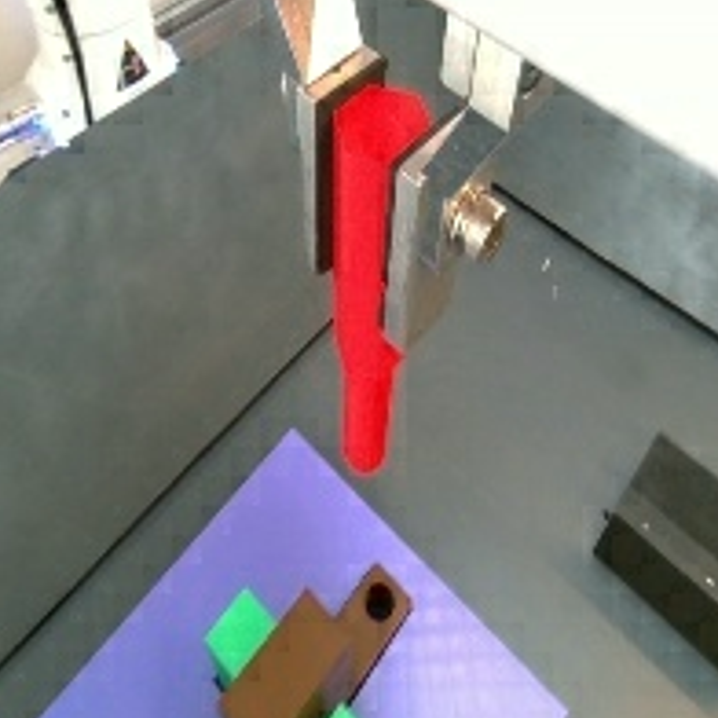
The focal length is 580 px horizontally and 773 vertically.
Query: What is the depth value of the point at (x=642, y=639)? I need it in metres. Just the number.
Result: 0.414
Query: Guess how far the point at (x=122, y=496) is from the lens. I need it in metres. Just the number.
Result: 0.434
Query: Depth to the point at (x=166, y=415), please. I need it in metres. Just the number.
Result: 0.457
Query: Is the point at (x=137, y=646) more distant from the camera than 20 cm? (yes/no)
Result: yes
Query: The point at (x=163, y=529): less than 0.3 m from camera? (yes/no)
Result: no
